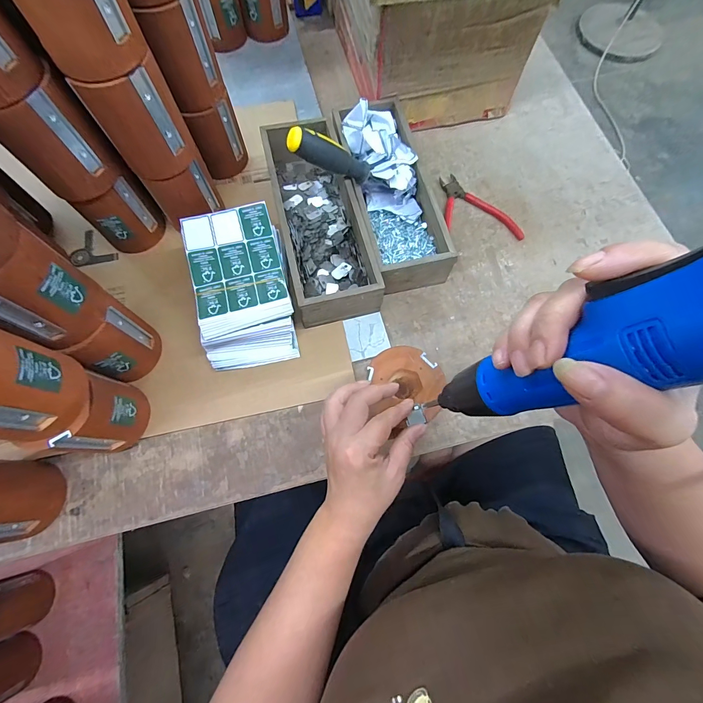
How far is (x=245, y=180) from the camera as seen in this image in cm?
52.0

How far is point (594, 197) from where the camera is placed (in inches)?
20.36

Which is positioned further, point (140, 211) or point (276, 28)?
point (276, 28)

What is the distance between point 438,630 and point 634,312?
0.199 m

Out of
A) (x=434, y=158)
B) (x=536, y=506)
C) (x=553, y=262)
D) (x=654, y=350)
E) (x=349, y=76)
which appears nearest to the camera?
(x=654, y=350)

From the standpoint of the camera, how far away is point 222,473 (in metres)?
0.389

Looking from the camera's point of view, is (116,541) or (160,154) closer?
(160,154)

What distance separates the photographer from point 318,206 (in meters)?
0.484

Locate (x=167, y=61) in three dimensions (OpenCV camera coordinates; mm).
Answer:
(-197, -310, 367)

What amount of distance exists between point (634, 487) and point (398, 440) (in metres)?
0.159

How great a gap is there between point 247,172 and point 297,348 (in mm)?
306

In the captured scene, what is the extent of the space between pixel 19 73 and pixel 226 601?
558mm

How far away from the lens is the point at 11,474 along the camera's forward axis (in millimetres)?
321

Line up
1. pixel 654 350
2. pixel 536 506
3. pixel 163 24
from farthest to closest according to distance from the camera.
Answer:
1. pixel 536 506
2. pixel 163 24
3. pixel 654 350

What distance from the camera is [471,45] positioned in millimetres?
457

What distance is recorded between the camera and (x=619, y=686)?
0.150 meters

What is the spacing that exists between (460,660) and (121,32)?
51.0cm

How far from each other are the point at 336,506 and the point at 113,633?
529 millimetres

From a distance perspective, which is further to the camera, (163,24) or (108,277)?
(108,277)

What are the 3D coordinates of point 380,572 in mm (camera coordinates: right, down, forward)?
(29, 223, 345)

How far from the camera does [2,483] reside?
1.022 ft

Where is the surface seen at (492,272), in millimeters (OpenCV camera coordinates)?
(196, -110, 475)

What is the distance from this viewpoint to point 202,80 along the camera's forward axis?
1.320 feet
